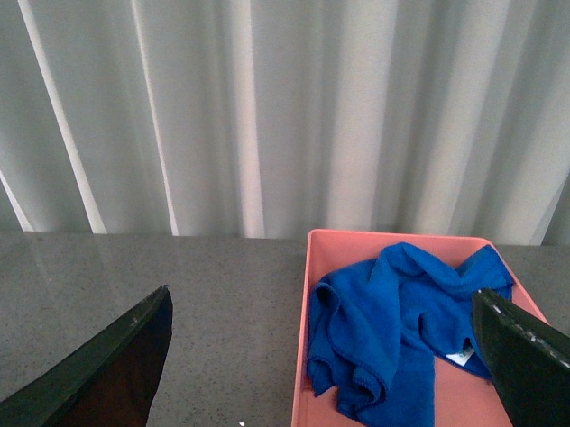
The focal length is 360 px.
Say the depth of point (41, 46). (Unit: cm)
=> 52.8
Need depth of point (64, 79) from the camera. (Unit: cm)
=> 55.8
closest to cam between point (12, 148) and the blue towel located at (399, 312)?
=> blue towel located at (399, 312)
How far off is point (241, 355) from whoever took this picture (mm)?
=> 449
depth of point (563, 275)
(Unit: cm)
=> 58.6
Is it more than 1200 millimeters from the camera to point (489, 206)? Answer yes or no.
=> No
